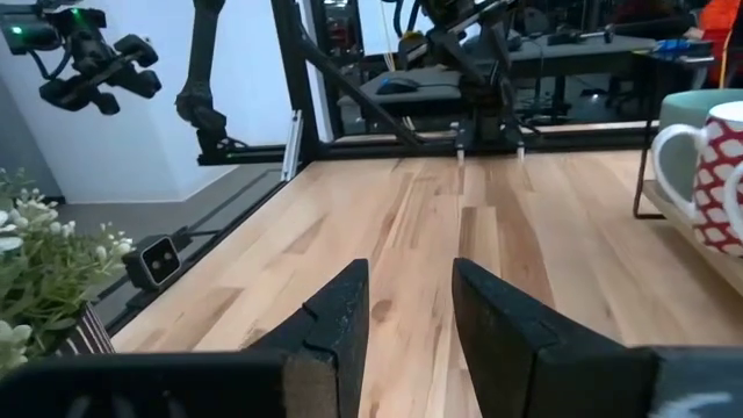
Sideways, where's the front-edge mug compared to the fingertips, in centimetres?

right: 24.4

